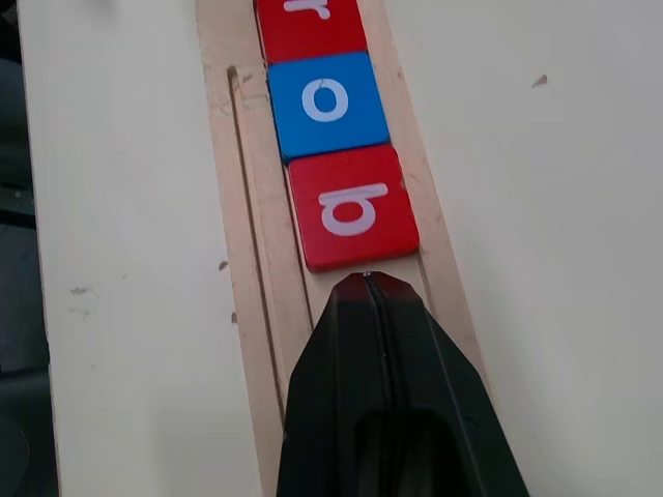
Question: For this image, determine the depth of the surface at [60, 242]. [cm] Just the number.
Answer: 14.0

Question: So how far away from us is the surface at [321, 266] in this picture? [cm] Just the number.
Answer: 10.5

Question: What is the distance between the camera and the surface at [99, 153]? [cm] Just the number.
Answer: 14.7

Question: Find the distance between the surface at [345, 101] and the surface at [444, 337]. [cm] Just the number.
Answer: 7.4

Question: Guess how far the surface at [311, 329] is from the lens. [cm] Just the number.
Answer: 10.2

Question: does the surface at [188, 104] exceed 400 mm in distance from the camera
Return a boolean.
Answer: false

